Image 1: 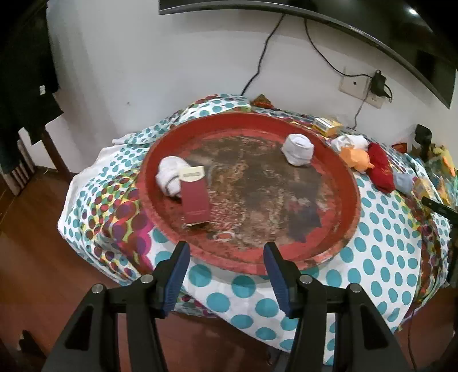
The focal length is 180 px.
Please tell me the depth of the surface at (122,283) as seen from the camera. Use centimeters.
36.9 centimetres
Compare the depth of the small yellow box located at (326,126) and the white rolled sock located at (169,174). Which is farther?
The small yellow box
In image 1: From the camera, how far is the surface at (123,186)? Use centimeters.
36.8 centimetres
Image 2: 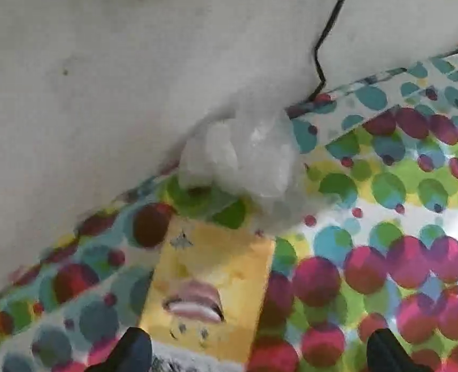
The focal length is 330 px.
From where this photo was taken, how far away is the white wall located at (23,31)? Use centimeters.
9.2 centimetres
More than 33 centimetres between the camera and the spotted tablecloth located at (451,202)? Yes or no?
No
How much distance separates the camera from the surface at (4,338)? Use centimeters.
15.1 centimetres
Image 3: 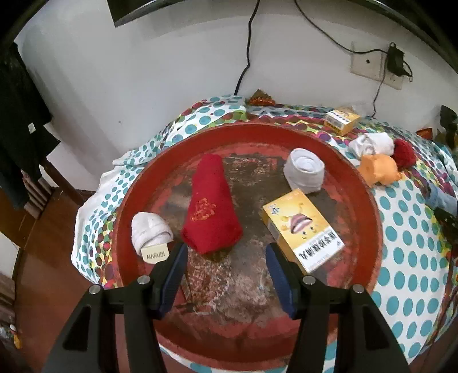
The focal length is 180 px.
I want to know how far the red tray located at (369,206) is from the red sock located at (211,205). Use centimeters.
18.4 centimetres
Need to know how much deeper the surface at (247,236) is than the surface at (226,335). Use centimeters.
6.3 centimetres
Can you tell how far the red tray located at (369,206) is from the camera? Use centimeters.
15.6 centimetres
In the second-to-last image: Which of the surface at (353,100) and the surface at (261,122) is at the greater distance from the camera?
The surface at (353,100)
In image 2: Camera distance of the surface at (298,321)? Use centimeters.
15.2 centimetres
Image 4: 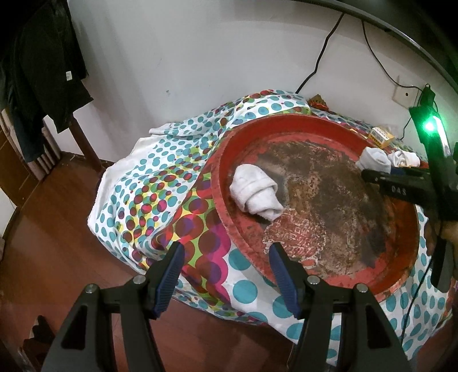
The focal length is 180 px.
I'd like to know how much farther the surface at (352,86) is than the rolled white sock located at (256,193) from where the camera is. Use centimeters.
12.2 centimetres
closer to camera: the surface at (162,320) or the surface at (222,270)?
The surface at (222,270)
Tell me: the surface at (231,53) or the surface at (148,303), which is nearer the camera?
The surface at (148,303)
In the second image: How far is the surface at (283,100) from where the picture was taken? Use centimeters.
21.4 centimetres
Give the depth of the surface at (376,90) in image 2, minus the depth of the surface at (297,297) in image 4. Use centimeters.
15.1 centimetres
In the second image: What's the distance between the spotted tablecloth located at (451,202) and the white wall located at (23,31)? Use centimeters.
24.2 centimetres
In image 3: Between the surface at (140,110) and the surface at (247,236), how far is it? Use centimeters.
53.3 centimetres
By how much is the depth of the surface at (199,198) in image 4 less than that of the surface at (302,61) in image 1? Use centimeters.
12.2 centimetres
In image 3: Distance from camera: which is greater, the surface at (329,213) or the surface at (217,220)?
The surface at (329,213)
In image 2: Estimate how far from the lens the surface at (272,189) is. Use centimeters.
16.2 centimetres
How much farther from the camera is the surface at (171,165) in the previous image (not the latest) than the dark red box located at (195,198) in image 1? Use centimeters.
9.2 centimetres
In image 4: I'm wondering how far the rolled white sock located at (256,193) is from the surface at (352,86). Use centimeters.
44.5 centimetres
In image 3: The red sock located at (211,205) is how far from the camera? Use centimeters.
16.8 centimetres
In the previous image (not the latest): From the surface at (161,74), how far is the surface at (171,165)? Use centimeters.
31.3 centimetres
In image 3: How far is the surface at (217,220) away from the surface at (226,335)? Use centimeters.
11.7 centimetres
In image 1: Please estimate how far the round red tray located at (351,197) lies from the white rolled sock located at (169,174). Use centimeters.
25.7 centimetres
